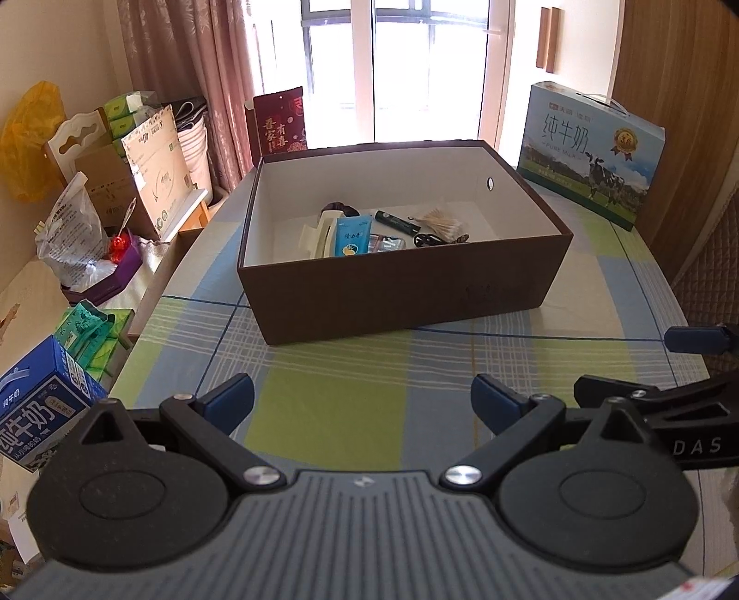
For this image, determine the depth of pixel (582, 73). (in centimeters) It's roughly 59.8 cm from the lens.
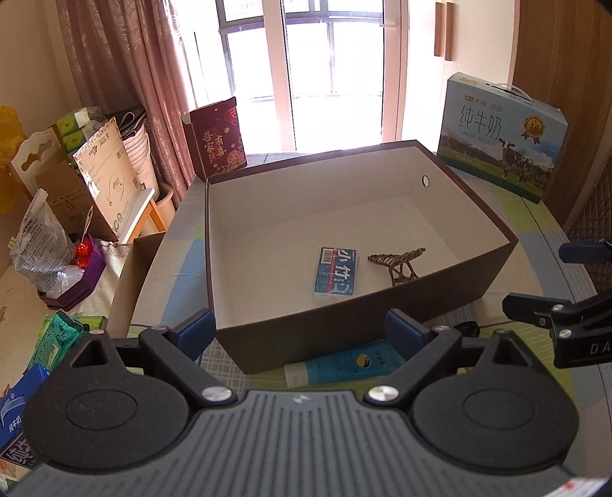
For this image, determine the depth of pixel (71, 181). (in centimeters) It's roughly 76.4 cm from the lens.
